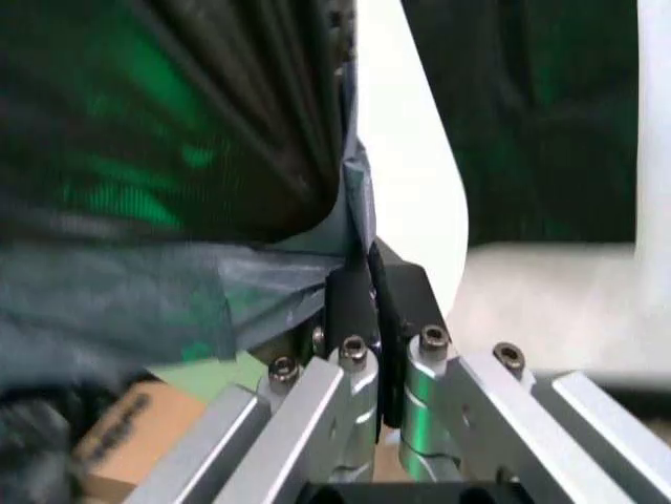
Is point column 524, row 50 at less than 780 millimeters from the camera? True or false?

True.

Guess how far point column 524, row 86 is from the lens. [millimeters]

Approx. 332 millimeters.

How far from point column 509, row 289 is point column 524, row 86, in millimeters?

Approx. 194 millimeters.

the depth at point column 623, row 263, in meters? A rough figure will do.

Approx. 0.38 meters.

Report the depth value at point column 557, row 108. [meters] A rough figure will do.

Approx. 0.33 meters.

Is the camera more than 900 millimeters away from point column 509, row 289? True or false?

False.

